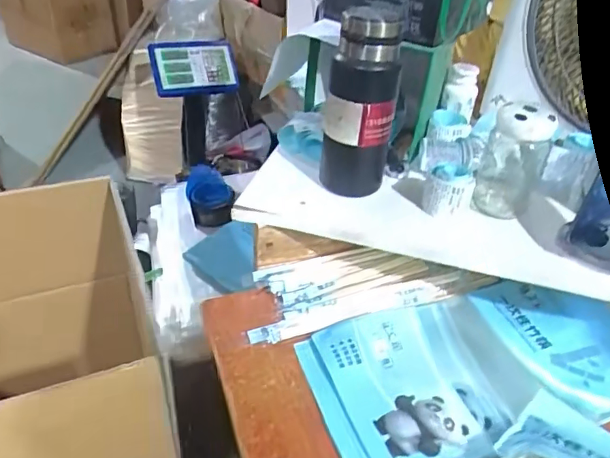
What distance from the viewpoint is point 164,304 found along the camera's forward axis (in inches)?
37.35

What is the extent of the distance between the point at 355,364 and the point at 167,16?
48.15 inches

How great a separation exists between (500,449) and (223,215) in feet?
2.274

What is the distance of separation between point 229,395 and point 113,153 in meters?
1.559

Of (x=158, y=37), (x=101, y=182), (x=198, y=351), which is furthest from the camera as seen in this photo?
(x=158, y=37)

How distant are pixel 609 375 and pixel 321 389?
1.063ft

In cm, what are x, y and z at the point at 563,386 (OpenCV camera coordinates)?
(28.5, 17.4, 56.6)

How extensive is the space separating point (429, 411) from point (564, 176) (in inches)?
14.88

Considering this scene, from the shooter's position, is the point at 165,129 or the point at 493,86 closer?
the point at 493,86

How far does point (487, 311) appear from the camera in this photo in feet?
2.143

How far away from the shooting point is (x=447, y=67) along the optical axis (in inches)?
29.09

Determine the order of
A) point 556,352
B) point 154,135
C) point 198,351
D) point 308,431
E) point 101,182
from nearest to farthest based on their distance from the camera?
point 308,431
point 556,352
point 101,182
point 198,351
point 154,135

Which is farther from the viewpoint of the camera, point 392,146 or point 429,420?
point 392,146

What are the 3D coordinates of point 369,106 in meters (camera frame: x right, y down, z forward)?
(0.070, -0.134, 0.561)

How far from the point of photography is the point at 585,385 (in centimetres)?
56.7

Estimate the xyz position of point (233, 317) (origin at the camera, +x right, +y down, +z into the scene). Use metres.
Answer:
(-0.086, 0.107, 0.619)

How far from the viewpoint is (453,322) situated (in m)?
0.637

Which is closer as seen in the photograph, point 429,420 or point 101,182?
point 429,420

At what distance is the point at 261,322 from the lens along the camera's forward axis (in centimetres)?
62.0

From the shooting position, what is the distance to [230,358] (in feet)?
1.904

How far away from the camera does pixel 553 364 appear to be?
0.594 m

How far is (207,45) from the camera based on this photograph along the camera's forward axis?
1436 millimetres

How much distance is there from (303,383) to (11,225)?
0.457 m
